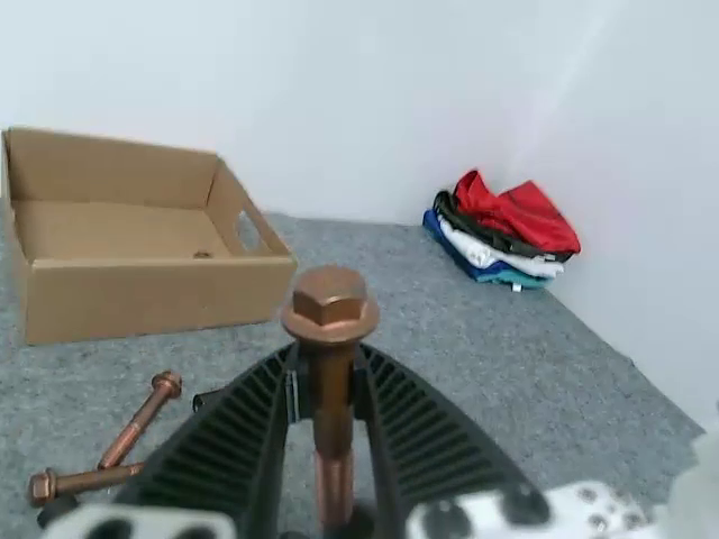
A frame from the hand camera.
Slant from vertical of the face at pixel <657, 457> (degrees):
90
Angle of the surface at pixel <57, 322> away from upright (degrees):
0
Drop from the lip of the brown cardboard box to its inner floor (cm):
6
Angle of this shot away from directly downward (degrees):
61
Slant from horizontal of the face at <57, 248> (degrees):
2
